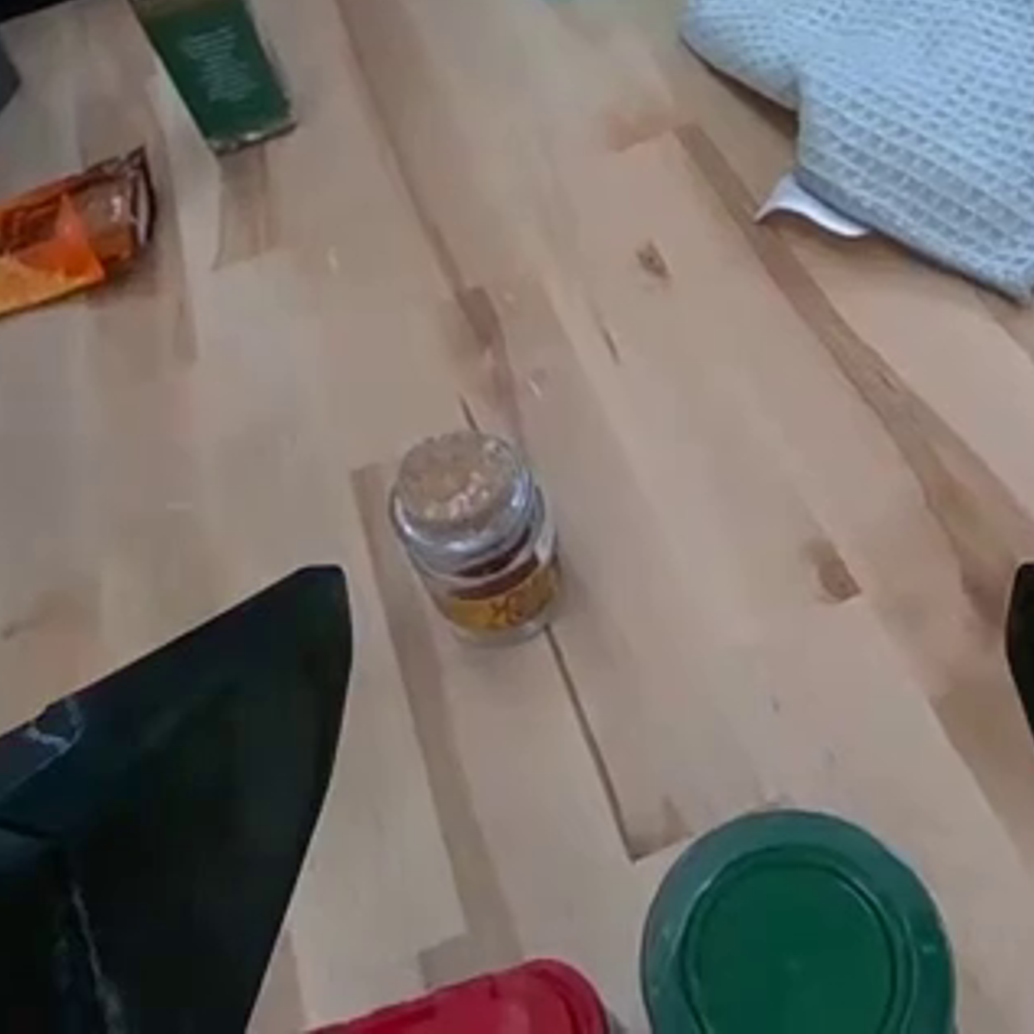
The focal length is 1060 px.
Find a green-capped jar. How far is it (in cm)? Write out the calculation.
Position in the image: (797, 921)
Edges: (647, 921), (941, 921)
Size in the image = 941 − 647 = 294 px
Actual size ≈ 4.3 cm
Distance = focal length × actual size ÷ size in the image = 1060 × 4.3 ÷ 294 = 15.5 cm
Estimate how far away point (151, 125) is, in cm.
51.1
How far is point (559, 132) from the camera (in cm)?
45.5
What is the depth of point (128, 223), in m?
0.438
